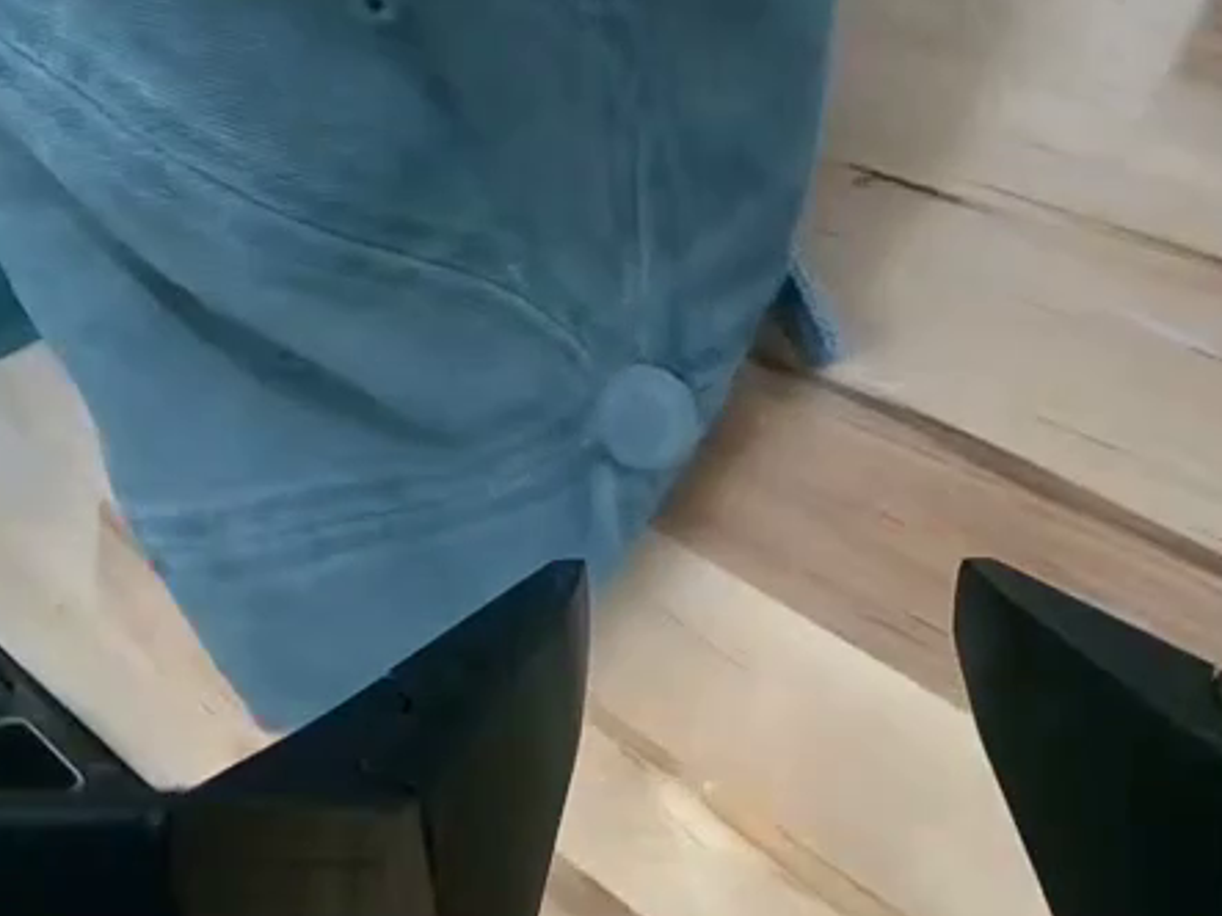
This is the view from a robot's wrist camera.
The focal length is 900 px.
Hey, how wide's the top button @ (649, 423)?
From the image, the width of the top button @ (649, 423) is estimated at 1.7 centimeters.
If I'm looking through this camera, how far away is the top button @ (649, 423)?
The distance between the lens and the top button @ (649, 423) is 14.3 centimeters.
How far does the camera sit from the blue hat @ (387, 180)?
The range from the camera to the blue hat @ (387, 180) is 12.8 centimeters.
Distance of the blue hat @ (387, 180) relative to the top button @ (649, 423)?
From the top button @ (649, 423) to the blue hat @ (387, 180) it is 5.3 centimeters.
